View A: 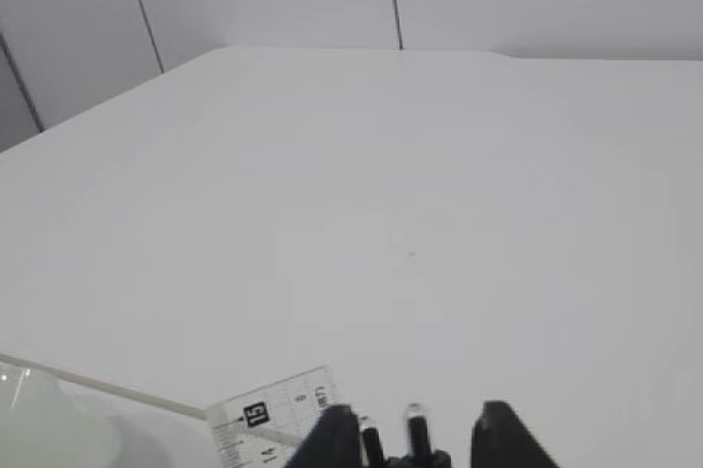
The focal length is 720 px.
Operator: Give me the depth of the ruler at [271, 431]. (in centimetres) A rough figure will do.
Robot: Close to 17 cm.
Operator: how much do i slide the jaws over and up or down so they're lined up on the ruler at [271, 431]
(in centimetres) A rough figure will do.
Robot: 3 cm to the left and 3 cm down should do it.
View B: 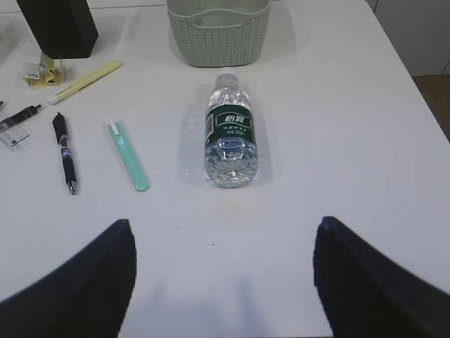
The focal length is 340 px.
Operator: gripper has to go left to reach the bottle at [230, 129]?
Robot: No
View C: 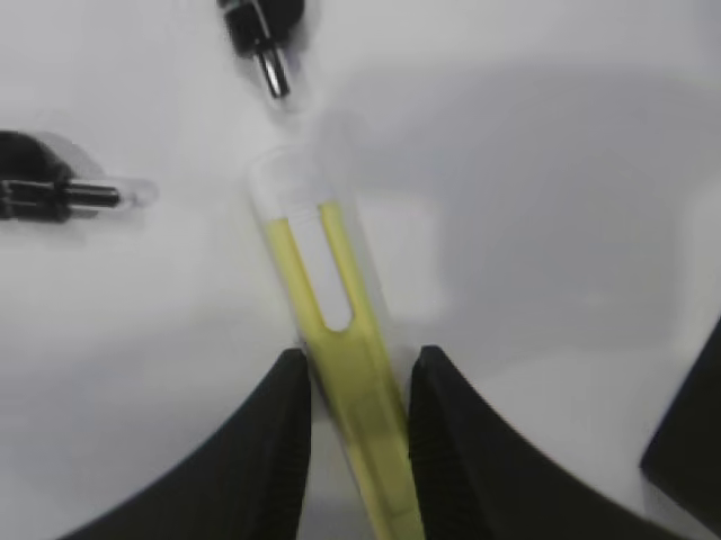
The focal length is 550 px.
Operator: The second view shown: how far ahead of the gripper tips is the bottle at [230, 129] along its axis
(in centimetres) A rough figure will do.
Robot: The bottle at [230, 129] is 26 cm ahead.
